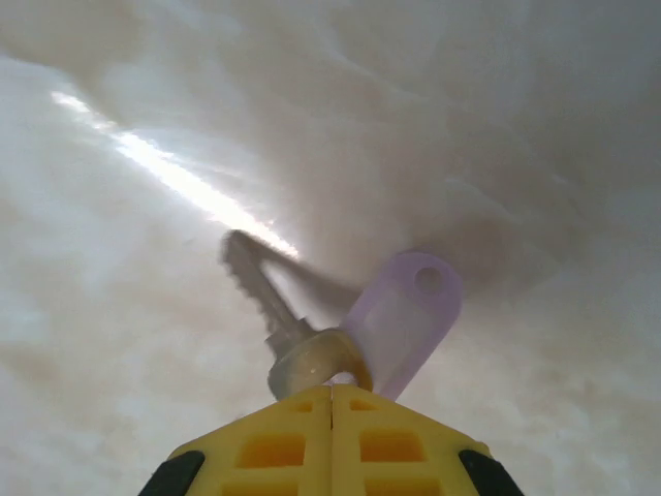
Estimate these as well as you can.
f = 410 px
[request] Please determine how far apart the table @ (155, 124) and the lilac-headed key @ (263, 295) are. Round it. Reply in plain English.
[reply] 5 cm
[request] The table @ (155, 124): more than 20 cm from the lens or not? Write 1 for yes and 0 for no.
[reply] 0
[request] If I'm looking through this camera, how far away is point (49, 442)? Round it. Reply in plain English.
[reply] It's about 16 cm away.
